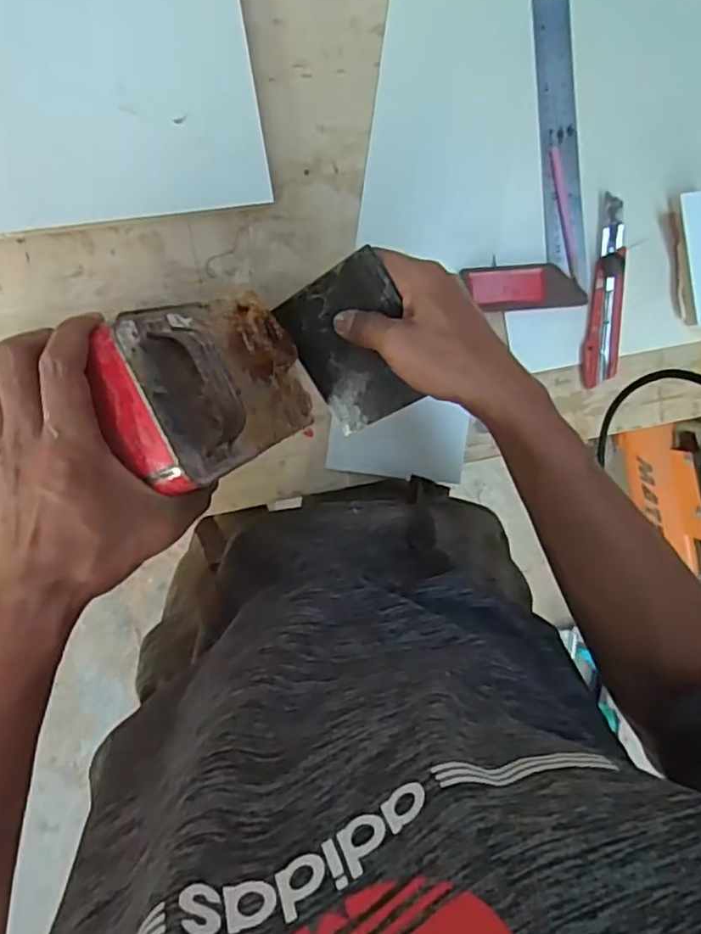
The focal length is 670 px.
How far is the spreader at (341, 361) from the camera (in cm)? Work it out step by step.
Opposite edges: (322, 275), (397, 412)
Physical span parallel to the image plane ≈ 10.9 cm
Apparent span = sqrt((397 - 322)^2 + (412 - 275)^2) = 156 px
Depth = focal length * physical span / apparent span = 670 * 10.9 / 156 = 46.8 cm
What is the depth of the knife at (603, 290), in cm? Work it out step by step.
Opposite edges: (618, 197), (594, 387)
Physical span parallel to the image plane ≈ 18.2 cm
Apparent span = sqrt((618 - 594)^2 + (387 - 197)^2) = 192 px
Depth = focal length * physical span / apparent span = 670 * 18.2 / 192 = 63.5 cm
